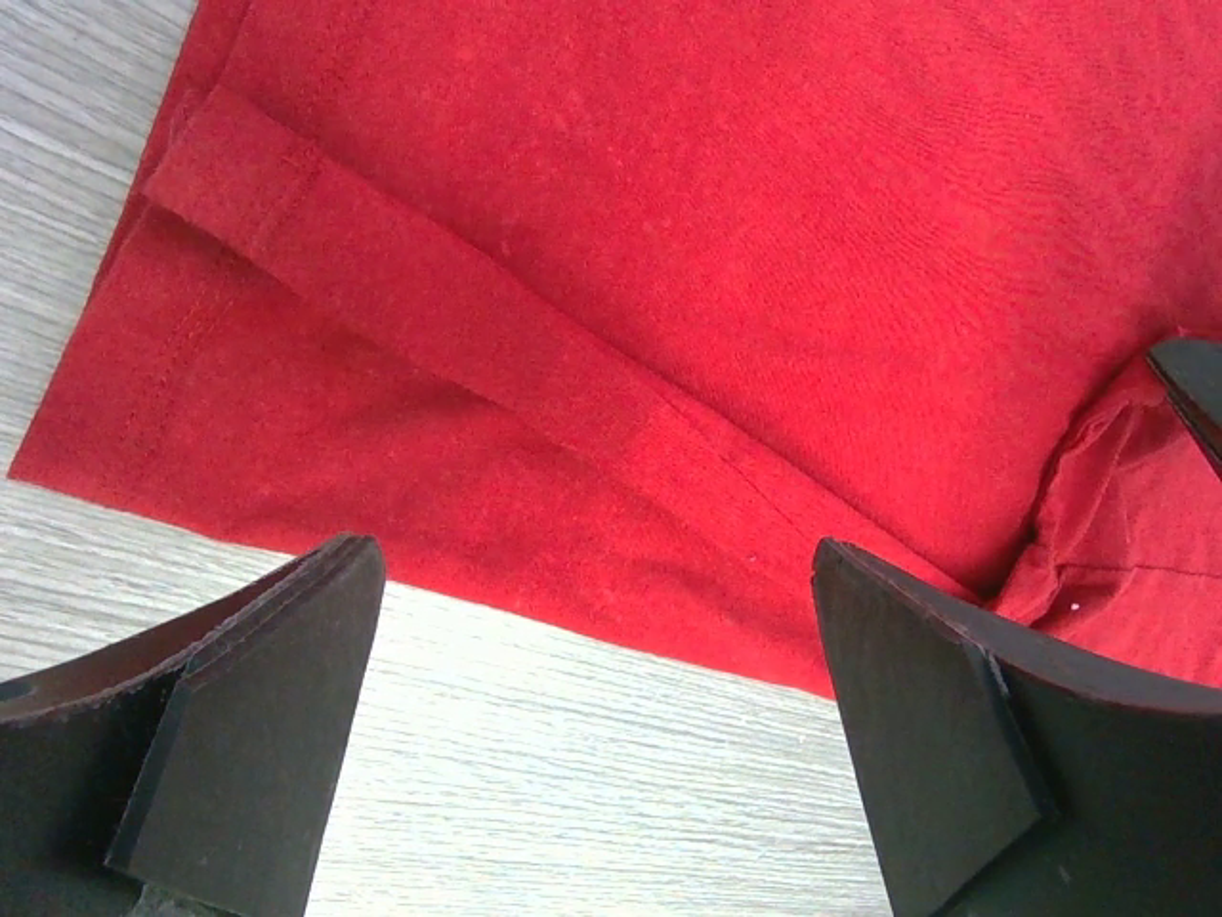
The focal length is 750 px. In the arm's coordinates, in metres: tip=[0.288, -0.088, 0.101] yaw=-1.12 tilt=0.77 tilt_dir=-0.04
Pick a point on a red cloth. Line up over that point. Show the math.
Red cloth: pixel (604, 304)
Spot straight below the gripper: (481, 467)
Gap right in the picture ≈ 0.040 m
Gap up in the picture ≈ 0.047 m
Picture right, in the arm's axes = (cos(yaw), sin(yaw)) = (cos(-1.12), sin(-1.12)) = (0.436, -0.900)
Picture up, in the arm's axes = (-sin(yaw), cos(yaw)) = (0.900, 0.436)
Move = gap right × picture right + gap up × picture up = 0.040 × (0.436, -0.900) + 0.047 × (0.900, 0.436) = (0.060, -0.016) m
Target = tip + move = (0.288, -0.088) + (0.060, -0.016) = (0.348, -0.104) m
Length of the move = √(0.060² + (-0.016)²) = 0.062 m
Lined up to begin with (within 0.02 m)? 0.062 ≥ 0.02, so no
